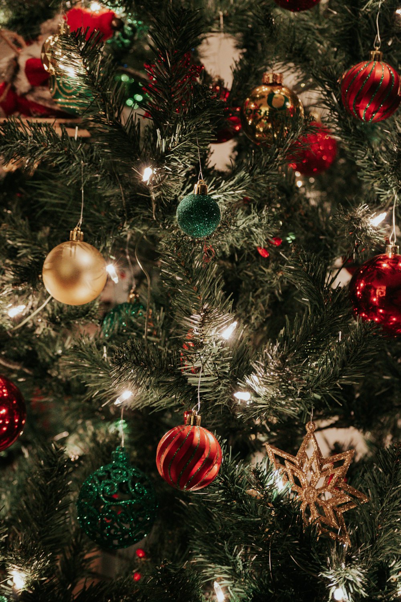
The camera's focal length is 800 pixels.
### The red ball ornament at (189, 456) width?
0.054 m.

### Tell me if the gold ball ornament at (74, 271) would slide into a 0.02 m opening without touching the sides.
Nope.

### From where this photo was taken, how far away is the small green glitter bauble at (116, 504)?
0.757 m.

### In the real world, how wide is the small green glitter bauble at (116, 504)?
0.076 m.

